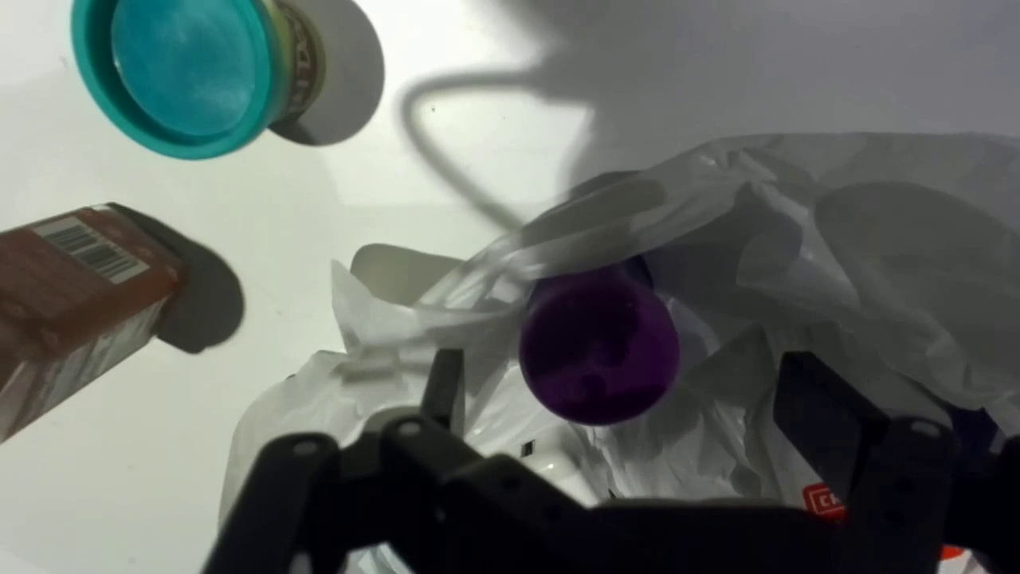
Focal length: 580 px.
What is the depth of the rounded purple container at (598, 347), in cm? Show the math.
Real size ≈ 4.4 cm
Edges: (521, 366), (675, 328)
Apparent size = √((675 − 521)² + (366 − 328)²) = 159 px
Depth = focal length × real size / apparent size = 580 × 4.4 / 159 = 16.1 cm
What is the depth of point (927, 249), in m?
0.120
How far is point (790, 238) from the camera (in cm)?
14.1
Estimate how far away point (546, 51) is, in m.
0.187
